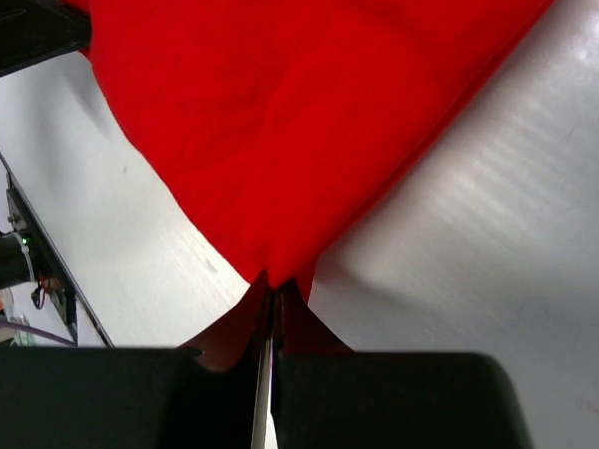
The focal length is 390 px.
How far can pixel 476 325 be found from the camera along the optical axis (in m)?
0.116

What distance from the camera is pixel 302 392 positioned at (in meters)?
0.032

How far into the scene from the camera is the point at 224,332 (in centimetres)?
8.5

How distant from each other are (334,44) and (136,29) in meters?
0.120

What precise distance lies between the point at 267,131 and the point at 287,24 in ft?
0.123

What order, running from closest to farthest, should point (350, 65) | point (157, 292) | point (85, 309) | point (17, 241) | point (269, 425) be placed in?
point (269, 425) < point (350, 65) < point (157, 292) < point (85, 309) < point (17, 241)

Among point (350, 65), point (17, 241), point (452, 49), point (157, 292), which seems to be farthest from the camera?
point (17, 241)

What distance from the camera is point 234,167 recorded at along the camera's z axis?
16.8 centimetres

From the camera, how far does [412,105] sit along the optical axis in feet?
0.358

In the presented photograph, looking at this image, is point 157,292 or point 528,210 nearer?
point 528,210

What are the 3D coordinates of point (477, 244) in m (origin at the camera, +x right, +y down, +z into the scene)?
(0.050, 0.006, 0.110)

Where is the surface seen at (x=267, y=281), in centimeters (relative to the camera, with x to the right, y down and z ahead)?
(-1.0, 1.9, 12.7)

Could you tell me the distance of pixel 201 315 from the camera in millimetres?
235

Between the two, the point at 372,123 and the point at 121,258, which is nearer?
the point at 372,123

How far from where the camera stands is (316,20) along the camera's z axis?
0.398 ft

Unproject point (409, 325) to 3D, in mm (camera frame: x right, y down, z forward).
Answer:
(37, 34, 133)

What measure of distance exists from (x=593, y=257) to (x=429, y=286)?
4.4cm

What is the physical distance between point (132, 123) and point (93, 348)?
204 mm

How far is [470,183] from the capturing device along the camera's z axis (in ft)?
0.354

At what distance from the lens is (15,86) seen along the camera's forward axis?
398mm

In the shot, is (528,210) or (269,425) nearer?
(269,425)

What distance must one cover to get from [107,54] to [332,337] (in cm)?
20.8

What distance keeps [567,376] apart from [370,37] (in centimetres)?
10.6
